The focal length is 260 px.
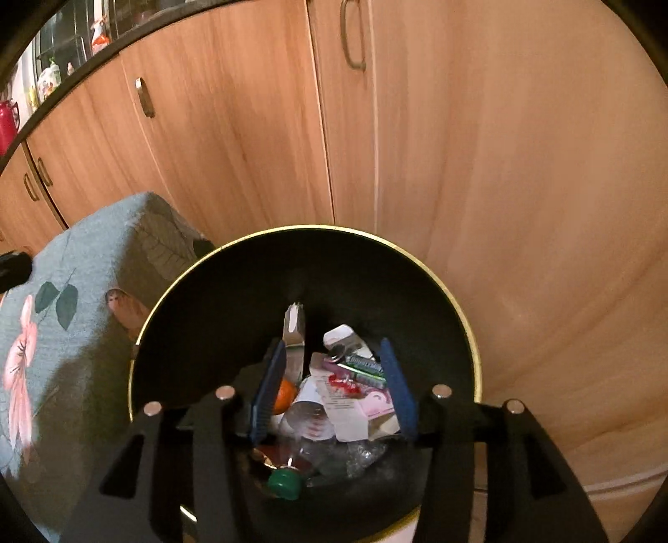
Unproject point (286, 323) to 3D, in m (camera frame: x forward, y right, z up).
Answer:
(0.270, -0.052, -0.048)

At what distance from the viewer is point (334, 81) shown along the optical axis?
0.325 metres

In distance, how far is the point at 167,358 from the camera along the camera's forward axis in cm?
18.3

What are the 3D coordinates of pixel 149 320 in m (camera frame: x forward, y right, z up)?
(0.170, -0.154, -0.035)

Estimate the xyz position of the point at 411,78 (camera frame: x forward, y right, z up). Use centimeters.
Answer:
(14.3, 5.7, 14.8)

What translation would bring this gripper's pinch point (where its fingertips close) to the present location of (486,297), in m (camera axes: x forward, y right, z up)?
(0.016, 0.096, 0.024)

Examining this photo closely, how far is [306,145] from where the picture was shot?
557 mm

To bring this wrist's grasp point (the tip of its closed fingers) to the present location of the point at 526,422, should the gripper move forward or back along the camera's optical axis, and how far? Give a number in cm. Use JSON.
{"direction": "back", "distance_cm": 7.4}

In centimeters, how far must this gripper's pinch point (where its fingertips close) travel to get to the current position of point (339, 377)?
15.7

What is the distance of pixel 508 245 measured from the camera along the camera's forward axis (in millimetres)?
114

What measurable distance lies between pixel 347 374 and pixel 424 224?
0.576ft

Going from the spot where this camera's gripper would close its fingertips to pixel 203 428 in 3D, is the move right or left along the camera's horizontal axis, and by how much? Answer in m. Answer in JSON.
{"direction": "left", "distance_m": 0.039}

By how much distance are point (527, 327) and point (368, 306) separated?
161mm

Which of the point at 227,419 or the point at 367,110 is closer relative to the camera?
the point at 227,419

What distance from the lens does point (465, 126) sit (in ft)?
0.380

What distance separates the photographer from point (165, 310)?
186mm

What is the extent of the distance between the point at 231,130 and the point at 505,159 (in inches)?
22.30

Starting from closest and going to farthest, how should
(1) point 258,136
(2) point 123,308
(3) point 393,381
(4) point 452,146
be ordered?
(3) point 393,381 < (4) point 452,146 < (2) point 123,308 < (1) point 258,136

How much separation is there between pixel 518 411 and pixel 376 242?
155 mm

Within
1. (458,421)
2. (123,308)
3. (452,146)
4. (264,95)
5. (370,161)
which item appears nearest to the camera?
(458,421)

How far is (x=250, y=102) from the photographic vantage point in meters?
0.441

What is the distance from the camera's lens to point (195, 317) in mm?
217

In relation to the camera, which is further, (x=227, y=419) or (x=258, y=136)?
(x=258, y=136)

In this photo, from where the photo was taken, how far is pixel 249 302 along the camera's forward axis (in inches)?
10.15

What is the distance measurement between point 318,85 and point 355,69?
10.61 inches

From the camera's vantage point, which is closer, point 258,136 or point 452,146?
point 452,146

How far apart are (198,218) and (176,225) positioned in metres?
0.341
